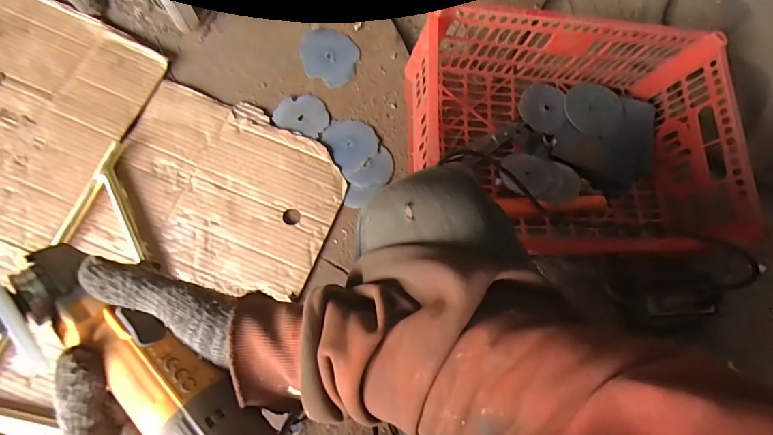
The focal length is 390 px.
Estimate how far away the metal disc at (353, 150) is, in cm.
60.0
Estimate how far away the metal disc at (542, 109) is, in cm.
63.1
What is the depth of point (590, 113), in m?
0.636
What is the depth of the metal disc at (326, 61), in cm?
63.0
